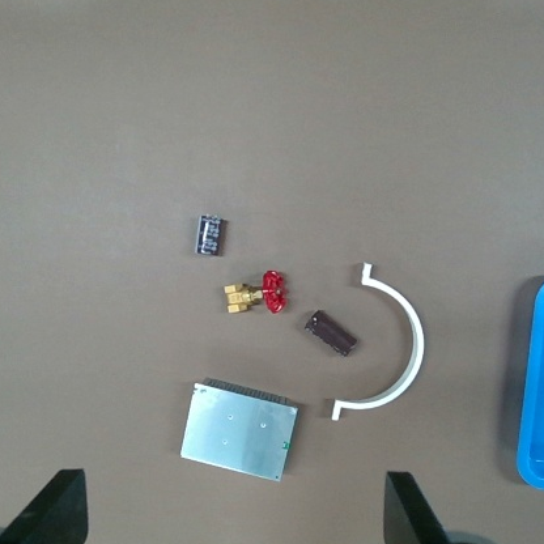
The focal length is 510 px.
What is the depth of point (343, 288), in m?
0.63
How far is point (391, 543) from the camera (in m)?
0.14
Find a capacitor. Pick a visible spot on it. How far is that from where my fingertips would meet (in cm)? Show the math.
Where the fingertips would meet: at (235, 499), depth ≈ 16.4 cm
Capacitor: at (331, 334), depth ≈ 61.9 cm
Forward = object depth − fingertip depth = 61.9 − 16.4 = 45.5 cm
Right of the fingertips ≈ 8.9 cm
Down from the fingertips ≈ -3.0 cm
Total distance = √(forward² + right² + down²) = √(45.5² + 8.9² + (-3.0)²) = 46.5 cm
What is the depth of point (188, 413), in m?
0.67
